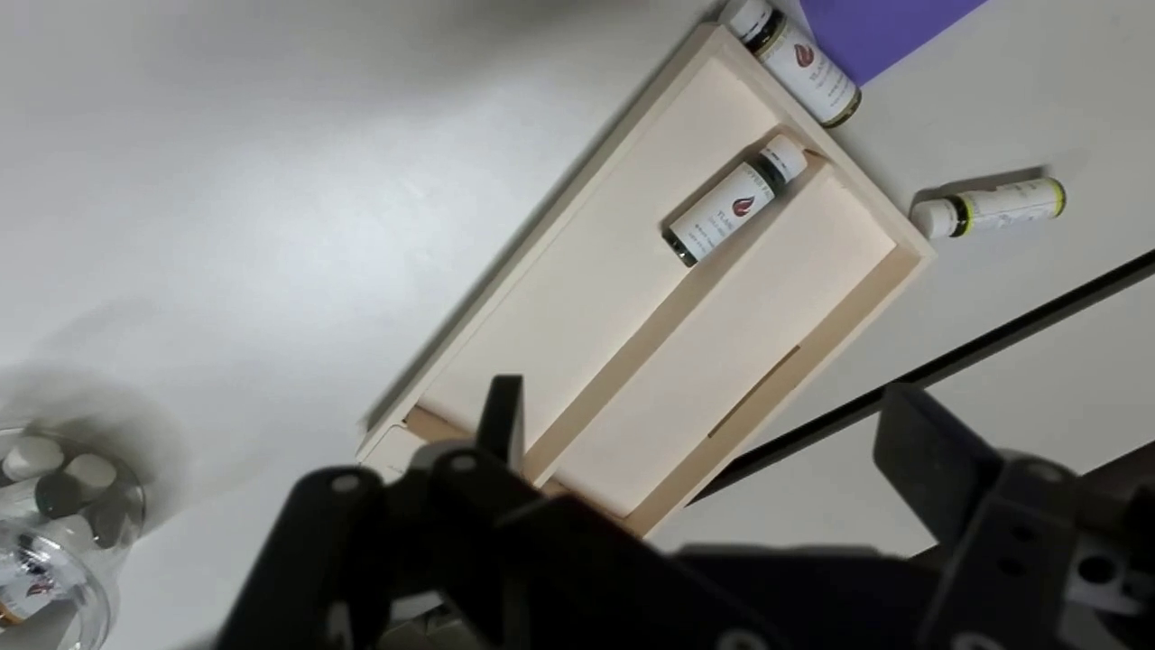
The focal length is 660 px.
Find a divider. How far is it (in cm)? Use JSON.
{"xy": [622, 371], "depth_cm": 38.2}
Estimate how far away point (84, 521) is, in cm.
32.3
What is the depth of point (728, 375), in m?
0.403
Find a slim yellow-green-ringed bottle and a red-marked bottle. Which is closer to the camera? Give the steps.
Slim yellow-green-ringed bottle: at (1001, 207), depth ~ 36.1 cm
Red-marked bottle: at (802, 68), depth ~ 30.8 cm
Compare the depths: 30.8 < 36.1
Closer: red-marked bottle
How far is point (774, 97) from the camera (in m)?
0.307
